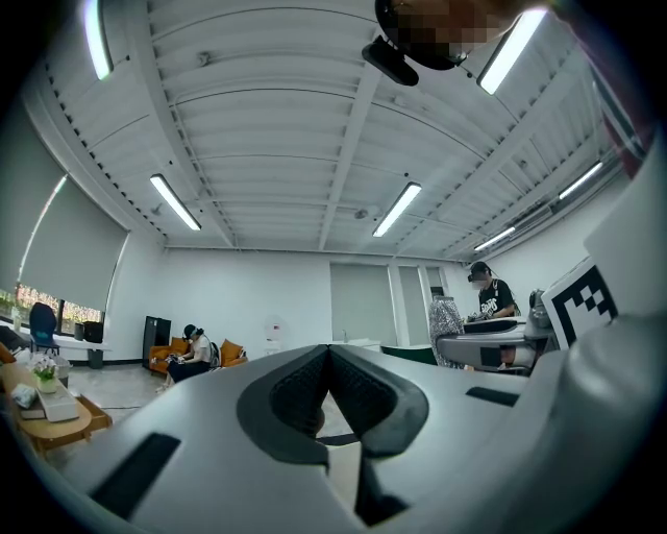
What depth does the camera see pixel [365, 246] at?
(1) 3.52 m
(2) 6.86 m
1

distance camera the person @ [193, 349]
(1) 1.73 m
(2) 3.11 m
1

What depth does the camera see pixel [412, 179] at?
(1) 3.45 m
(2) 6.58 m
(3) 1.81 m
3

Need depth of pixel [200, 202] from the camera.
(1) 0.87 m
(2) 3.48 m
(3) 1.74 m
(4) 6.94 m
3

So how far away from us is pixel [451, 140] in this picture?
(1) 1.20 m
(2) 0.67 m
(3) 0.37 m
1

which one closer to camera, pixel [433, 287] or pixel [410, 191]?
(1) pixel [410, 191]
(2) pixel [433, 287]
1

